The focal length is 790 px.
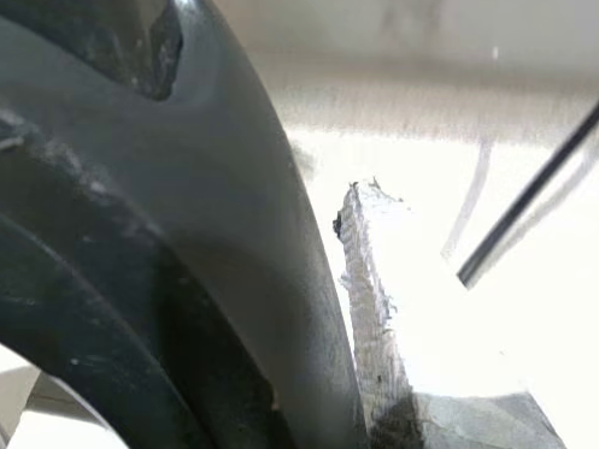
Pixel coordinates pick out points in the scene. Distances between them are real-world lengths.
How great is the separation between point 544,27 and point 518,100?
0.164 ft

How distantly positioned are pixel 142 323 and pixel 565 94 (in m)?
0.494

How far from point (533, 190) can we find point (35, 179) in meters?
0.479

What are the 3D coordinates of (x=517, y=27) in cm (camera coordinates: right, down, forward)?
(12.5, -11.5, 48.6)

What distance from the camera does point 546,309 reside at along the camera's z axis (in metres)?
0.451

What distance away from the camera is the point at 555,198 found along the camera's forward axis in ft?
1.662

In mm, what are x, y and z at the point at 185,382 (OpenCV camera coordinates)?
(-10, 14, 67)

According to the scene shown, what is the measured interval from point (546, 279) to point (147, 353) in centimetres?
42.8

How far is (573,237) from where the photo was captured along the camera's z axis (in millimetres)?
487

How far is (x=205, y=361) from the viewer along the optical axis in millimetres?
67

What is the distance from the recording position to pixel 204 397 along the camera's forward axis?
0.068 m

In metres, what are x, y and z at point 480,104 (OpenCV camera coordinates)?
(0.112, -0.075, 0.519)

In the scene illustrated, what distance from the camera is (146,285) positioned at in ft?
0.206

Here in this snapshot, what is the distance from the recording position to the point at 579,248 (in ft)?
1.581

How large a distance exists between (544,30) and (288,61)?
0.505 feet

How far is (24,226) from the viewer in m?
0.058

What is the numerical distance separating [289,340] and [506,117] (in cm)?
47.2

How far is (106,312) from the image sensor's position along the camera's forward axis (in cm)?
6.3
